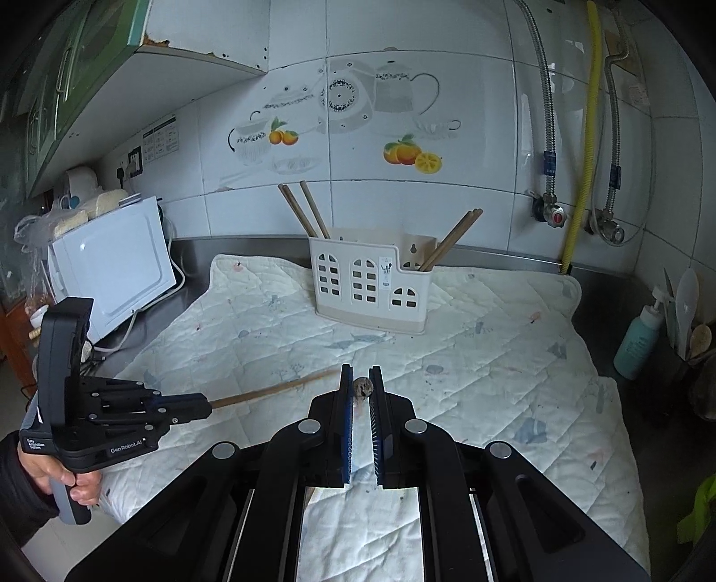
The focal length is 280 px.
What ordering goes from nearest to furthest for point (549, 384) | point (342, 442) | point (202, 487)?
point (202, 487) < point (342, 442) < point (549, 384)

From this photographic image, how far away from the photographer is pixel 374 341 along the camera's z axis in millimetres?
418

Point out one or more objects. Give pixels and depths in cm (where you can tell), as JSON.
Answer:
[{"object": "dark chopstick", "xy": [273, 392], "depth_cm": 32.8}, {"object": "teal soap bottle", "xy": [638, 340]}, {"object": "white house-shaped utensil holder", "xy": [372, 287], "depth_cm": 41.5}, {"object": "quilted cloth", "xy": [492, 381], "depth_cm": 32.8}, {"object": "valve", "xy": [557, 217], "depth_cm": 32.5}, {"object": "white microwave", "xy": [117, 269]}]

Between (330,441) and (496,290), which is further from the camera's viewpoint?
(496,290)

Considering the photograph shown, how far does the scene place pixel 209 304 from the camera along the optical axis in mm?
527

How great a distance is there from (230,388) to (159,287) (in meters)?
0.43

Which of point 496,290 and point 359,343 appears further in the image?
point 496,290

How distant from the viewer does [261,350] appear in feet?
1.31

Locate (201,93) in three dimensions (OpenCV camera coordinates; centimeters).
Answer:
(-34.4, -46.6, 40.1)

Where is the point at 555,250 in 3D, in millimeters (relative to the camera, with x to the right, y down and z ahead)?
(370, -100, 412)

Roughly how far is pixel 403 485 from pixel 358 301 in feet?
1.23

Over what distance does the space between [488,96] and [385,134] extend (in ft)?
0.64

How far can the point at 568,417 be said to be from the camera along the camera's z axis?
24.8cm

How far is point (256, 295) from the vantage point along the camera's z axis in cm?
55.1

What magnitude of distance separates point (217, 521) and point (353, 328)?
1.333 feet

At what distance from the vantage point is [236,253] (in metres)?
0.59

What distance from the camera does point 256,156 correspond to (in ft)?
1.57

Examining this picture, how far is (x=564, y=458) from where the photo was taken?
0.671ft
